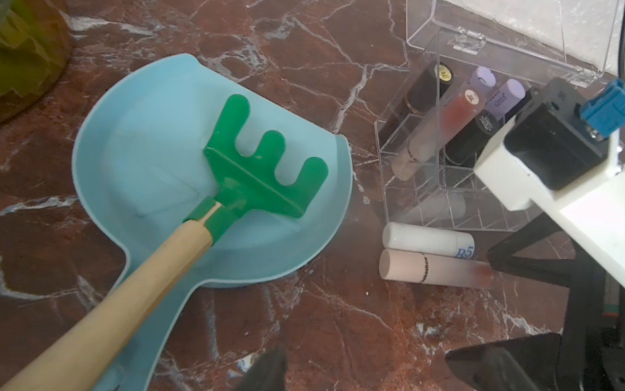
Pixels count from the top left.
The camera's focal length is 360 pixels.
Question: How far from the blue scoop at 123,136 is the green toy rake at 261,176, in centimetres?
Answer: about 8.1 centimetres

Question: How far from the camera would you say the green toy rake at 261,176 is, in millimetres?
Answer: about 229 millimetres

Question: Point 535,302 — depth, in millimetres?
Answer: about 267 millimetres

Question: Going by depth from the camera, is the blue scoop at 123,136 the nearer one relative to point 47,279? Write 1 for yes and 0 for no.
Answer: 0

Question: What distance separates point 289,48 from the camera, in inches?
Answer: about 11.7 inches

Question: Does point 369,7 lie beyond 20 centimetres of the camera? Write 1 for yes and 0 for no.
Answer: 1

